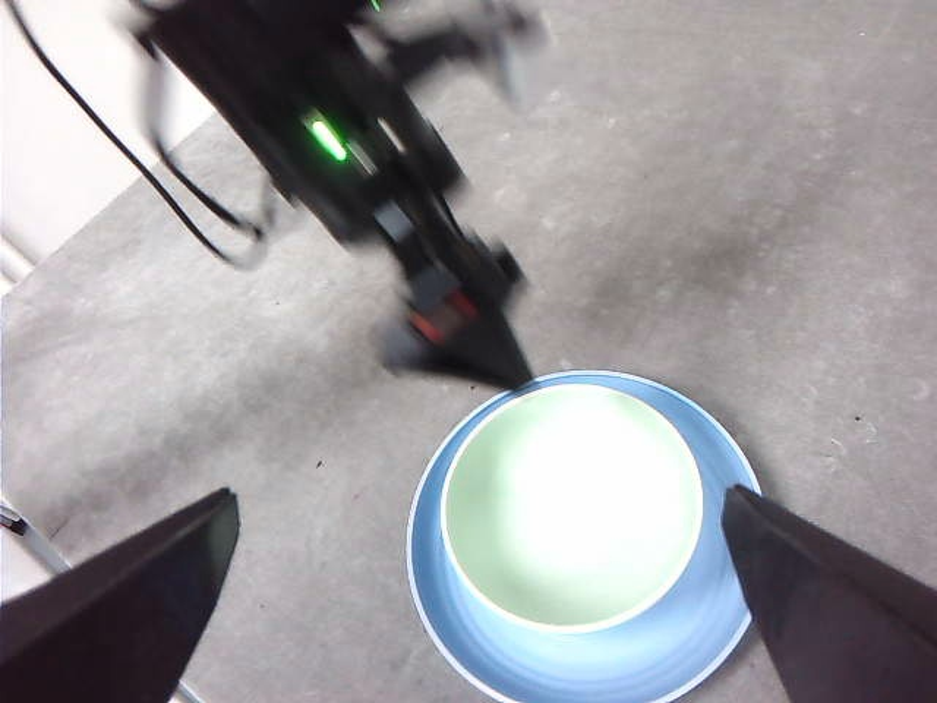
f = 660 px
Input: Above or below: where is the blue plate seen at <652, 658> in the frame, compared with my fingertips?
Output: below
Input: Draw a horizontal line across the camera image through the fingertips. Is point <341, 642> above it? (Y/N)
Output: N
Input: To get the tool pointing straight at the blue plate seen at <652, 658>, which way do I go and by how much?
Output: right by 0.09 metres, down by 0.20 metres
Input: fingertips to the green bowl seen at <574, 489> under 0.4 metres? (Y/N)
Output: Y
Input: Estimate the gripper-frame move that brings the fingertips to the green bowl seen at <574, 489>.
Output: right by 0.06 metres, down by 0.15 metres, forward by 0.23 metres
